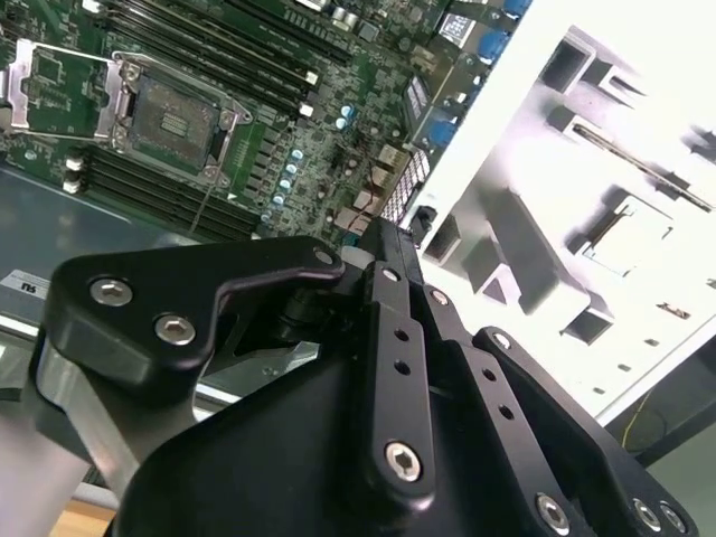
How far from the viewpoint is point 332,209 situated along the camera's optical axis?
14.29 inches

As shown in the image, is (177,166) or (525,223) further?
(177,166)

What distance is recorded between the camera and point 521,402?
0.10 m

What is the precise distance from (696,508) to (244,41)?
2156mm

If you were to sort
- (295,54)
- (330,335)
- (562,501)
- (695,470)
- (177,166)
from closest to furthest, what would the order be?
1. (562,501)
2. (330,335)
3. (295,54)
4. (177,166)
5. (695,470)

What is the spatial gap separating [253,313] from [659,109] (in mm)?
357

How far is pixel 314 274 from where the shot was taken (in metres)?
0.10

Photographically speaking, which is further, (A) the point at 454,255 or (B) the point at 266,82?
(A) the point at 454,255

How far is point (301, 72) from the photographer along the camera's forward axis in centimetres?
30.6

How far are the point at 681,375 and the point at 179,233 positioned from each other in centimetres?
180.1

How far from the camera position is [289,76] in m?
0.31

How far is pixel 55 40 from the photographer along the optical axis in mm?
303

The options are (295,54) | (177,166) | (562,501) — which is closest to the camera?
(562,501)

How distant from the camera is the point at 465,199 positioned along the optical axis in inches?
14.51

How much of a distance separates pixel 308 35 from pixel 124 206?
0.672ft

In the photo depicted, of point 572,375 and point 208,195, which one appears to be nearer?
point 208,195

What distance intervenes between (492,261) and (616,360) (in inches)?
8.55

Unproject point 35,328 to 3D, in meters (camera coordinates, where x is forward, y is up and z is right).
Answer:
(0.244, -0.035, -0.179)

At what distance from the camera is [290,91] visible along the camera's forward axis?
0.31m

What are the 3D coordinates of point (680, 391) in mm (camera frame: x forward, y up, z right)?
(1594, -455, 1181)

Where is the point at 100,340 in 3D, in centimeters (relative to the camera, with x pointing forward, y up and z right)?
(6.5, -1.1, -3.8)

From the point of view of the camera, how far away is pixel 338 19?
235 millimetres

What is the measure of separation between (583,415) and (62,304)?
4.07 inches
